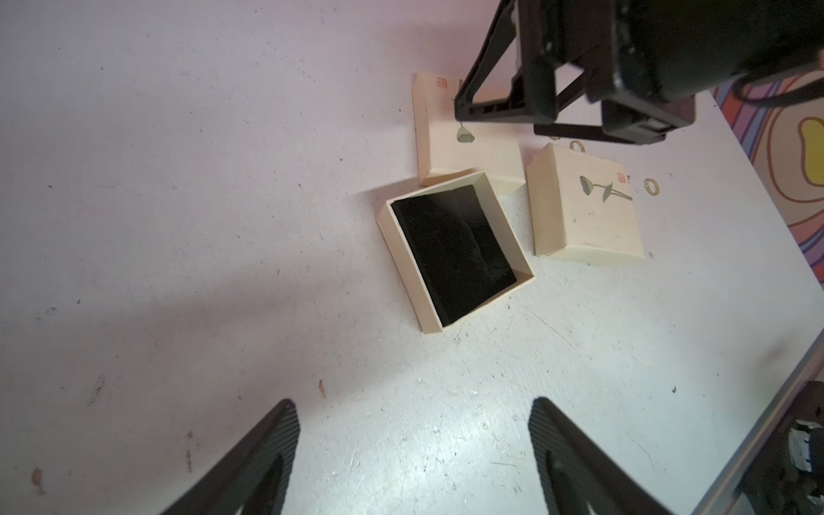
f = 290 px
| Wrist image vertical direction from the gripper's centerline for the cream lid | up |
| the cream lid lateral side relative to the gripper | right |
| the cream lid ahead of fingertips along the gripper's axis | 166 millimetres |
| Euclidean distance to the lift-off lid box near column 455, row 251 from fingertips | 120 millimetres |
